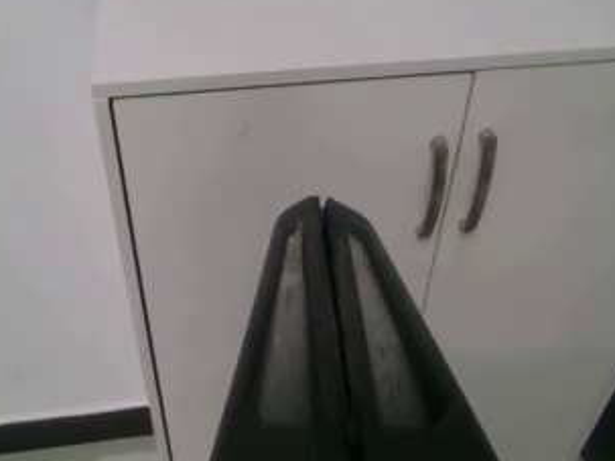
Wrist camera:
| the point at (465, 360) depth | 61 centimetres |
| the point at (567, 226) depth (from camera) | 53 centimetres |
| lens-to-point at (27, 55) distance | 61 centimetres |
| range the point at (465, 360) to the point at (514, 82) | 28 centimetres |
